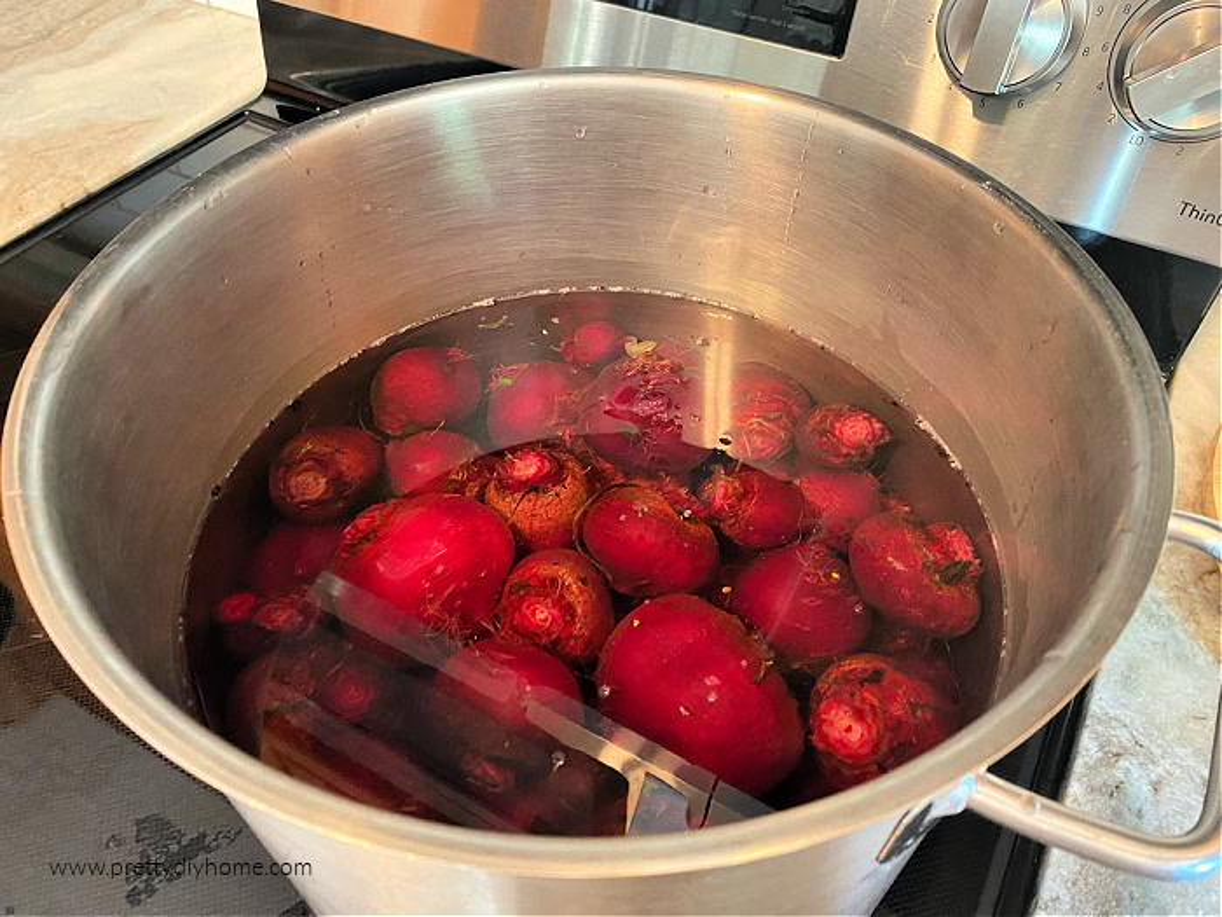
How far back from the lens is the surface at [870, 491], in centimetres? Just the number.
51.8
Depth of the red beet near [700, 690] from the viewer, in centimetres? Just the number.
42.2
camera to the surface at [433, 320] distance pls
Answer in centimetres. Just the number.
58.8
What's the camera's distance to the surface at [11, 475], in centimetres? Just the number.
38.2
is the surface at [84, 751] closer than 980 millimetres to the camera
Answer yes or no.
Yes
